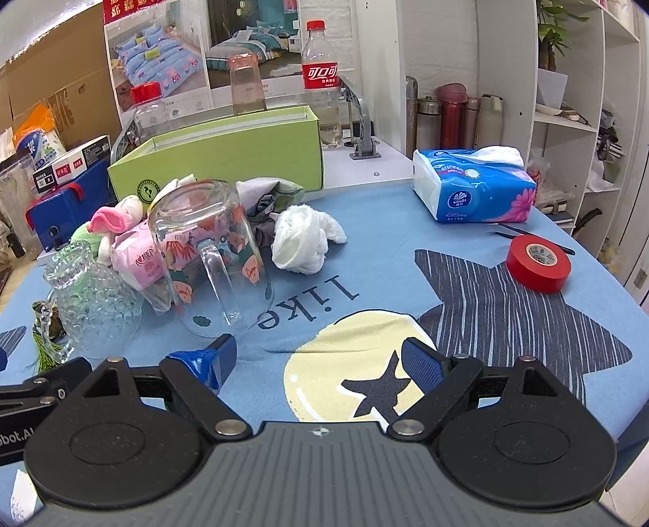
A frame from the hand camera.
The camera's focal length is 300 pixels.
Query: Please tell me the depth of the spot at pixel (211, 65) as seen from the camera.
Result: 47.5 centimetres
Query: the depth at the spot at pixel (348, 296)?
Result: 24.2 centimetres
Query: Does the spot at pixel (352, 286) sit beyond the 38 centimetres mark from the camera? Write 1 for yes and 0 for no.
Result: 0
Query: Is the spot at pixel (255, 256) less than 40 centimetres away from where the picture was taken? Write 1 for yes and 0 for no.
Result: 1
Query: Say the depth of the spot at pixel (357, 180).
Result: 38.7 centimetres
